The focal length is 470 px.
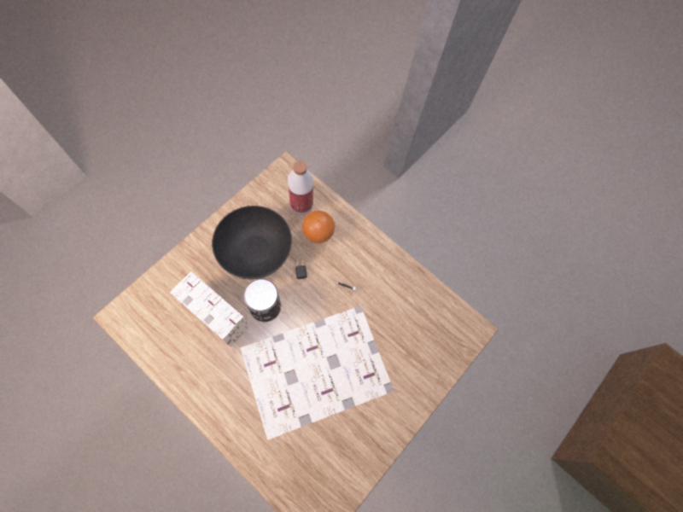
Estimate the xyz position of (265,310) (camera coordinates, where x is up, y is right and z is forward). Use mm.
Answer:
(-116, -163, 996)

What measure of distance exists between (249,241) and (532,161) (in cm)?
178.3

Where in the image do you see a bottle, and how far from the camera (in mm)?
[300, 189], 1074 mm

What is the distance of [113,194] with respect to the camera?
2185 millimetres

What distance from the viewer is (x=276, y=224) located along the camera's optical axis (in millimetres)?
1153

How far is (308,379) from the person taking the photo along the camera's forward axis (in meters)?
1.055

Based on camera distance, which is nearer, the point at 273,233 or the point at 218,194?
the point at 273,233

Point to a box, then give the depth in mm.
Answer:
(210, 309), 997 mm

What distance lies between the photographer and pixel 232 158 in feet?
7.525

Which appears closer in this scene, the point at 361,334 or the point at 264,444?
the point at 264,444

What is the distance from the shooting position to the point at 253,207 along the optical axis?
44.71 inches

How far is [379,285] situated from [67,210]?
1705mm

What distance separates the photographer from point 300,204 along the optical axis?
1.141 meters

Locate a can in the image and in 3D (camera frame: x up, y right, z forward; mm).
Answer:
(262, 299), at (-94, -170, 1001)

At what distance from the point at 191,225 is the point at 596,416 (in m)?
1.885

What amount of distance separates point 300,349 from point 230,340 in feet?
0.535

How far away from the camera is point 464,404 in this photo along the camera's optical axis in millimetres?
1944

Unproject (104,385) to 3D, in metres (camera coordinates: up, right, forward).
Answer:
(-0.523, -0.958, 1.885)

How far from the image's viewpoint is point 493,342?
2.044 metres
